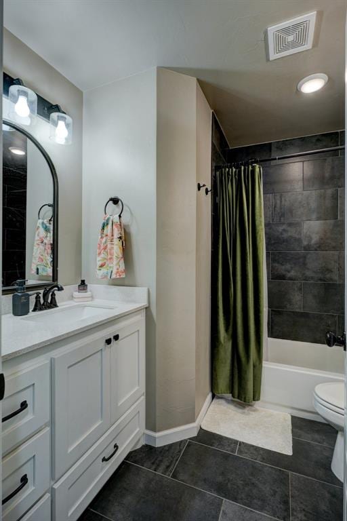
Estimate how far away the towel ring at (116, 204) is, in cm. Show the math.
Opposite edges: (118, 197), (118, 216)
Physical span ≈ 13.4 cm
Span in the image = 216 − 197 = 19 px
Focal length ≈ 260 px
Depth = focal length × physical span / span in the image = 260 × 13.4 / 19 = 183.4 cm
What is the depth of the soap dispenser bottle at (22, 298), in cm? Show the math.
Opposite edges: (20, 279), (20, 316)
Physical span ≈ 20.2 cm
Span in the image = 316 − 279 = 37 px
Depth = focal length × physical span / span in the image = 260 × 20.2 / 37 = 141.9 cm
